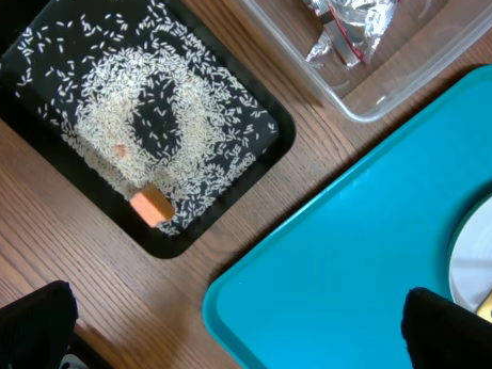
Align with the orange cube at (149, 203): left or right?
Left

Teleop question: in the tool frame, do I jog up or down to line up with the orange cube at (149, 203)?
Down

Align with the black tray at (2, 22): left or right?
Left

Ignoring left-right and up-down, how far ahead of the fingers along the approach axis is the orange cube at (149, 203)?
Roughly 20.8 cm

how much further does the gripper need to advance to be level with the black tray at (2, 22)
Roughly 26.7 cm

